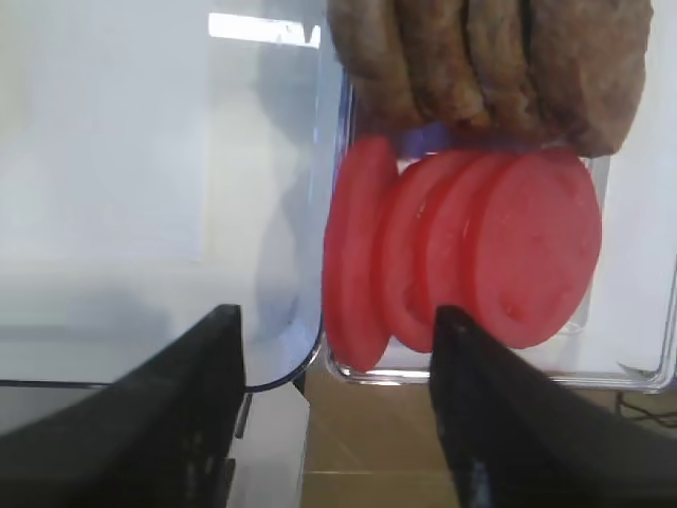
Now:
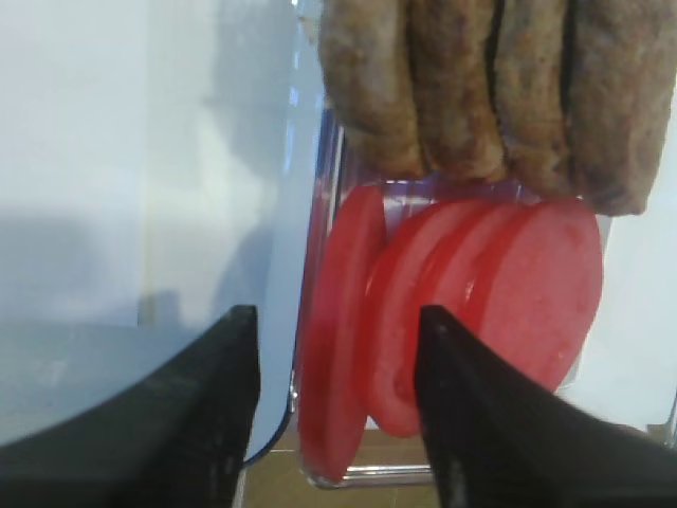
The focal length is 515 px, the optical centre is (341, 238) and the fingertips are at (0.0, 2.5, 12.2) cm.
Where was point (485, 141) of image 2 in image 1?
[463, 86]
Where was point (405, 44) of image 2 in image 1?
[394, 13]
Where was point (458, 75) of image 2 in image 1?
[434, 32]
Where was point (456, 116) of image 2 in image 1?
[436, 66]
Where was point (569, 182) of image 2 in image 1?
[542, 122]
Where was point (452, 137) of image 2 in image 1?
[435, 83]
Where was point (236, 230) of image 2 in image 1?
[279, 184]
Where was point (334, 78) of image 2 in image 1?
[339, 37]
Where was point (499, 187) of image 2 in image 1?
[492, 139]
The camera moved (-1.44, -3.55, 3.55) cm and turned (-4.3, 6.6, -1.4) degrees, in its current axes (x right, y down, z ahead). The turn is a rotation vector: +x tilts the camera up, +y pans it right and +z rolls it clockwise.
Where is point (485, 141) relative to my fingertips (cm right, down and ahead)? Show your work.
In image 1: (463, 86)
Lens distortion: small
Corrected for the turn = (463, 86) rotated by (4.3, -6.6, 1.4) degrees = (408, 49)
Parallax in y = 49 − 141 = -92 px
Pixels from centre = 49 − 238 = -189 px
Depth = (focal length × move down − pixels from centre × move ahead) ÷ parallax = (515 × (-3.55) − (-189) × 3.55) ÷ (-92) = (-1828.25 − (-670.95)) ÷ (-92) = -1157.3 ÷ (-92) = 12.6 cm
Right of the camera = (x − centre x) × depth ÷ focal length = (485 − 341) × 12.6 ÷ 515 = 3.5 cm
Down from the camera = (y − centre y) × depth ÷ focal length = (141 − 238) × 12.6 ÷ 515 = -2.4 cm
Offset = (right, down, depth) − fingertips = (3.5, -2.4, 12.6) − (0.0, 2.5, 12.2) = (3.5, -4.9, 0.4) cm
Would the fingertips close on that exact spot? no
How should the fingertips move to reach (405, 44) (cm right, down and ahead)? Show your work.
In image 1: (394, 13)
Lens distortion: small
Corrected for the turn = (394, 13) rotated by (4.3, -6.6, 1.4) degrees = (341, -32)
Parallax in y = -32 − 44 = -76 px
Pixels from centre = -32 − 238 = -270 px
Depth = (focal length × move down − pixels from centre × move ahead) ÷ parallax = (515 × (-3.55) − (-270) × 3.55) ÷ (-76) = (-1828.25 − (-958.5)) ÷ (-76) = -869.75 ÷ (-76) = 11.4 cm
Right of the camera = (x − centre x) × depth ÷ focal length = (405 − 341) × 11.4 ÷ 515 = 1.4 cm
Down from the camera = (y − centre y) × depth ÷ focal length = (44 − 238) × 11.4 ÷ 515 = -4.3 cm
Offset = (right, down, depth) − fingertips = (1.4, -4.3, 11.4) − (0.0, 2.5, 12.2) = (1.4, -6.8, -0.8) cm
Would the fingertips close on that exact spot? no
